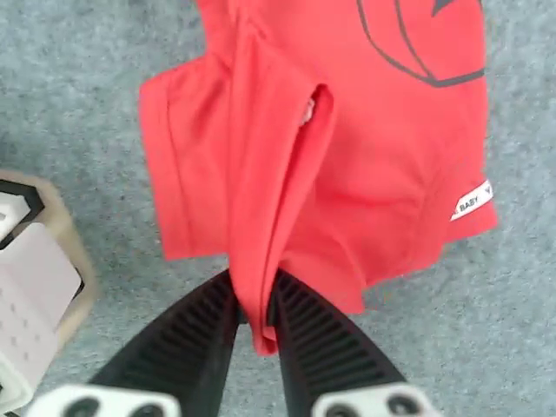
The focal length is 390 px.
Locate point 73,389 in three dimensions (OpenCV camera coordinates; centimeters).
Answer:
(-3.9, 3.3, 7.1)

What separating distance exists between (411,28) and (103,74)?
0.155 m

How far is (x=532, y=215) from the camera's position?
0.275 meters

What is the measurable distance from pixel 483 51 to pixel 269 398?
0.908ft

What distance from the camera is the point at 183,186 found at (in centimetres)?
22.3

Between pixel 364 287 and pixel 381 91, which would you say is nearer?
pixel 381 91

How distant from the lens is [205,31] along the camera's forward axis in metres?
0.196

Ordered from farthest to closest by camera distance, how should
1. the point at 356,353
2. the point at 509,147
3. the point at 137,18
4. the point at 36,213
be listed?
the point at 509,147
the point at 36,213
the point at 137,18
the point at 356,353

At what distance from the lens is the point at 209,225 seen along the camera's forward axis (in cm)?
23.4

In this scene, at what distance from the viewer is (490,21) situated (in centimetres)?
21.9

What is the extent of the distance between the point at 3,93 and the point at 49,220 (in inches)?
2.78

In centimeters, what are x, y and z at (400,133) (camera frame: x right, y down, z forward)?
(6.1, -4.0, 20.8)

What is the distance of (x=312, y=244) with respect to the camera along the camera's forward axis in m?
0.215

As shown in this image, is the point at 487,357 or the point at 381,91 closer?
the point at 381,91

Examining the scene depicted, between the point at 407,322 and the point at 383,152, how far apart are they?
14.9cm

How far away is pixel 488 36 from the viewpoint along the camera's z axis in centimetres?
22.2

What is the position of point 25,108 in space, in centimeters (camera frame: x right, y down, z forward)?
(-13.2, -5.1, 19.8)

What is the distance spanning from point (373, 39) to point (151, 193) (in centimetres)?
14.5

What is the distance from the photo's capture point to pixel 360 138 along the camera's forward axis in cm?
20.4

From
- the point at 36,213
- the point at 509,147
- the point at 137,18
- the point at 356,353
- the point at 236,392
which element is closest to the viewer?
the point at 356,353

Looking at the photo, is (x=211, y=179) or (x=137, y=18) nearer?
(x=137, y=18)

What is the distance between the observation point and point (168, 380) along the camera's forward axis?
8.2 centimetres
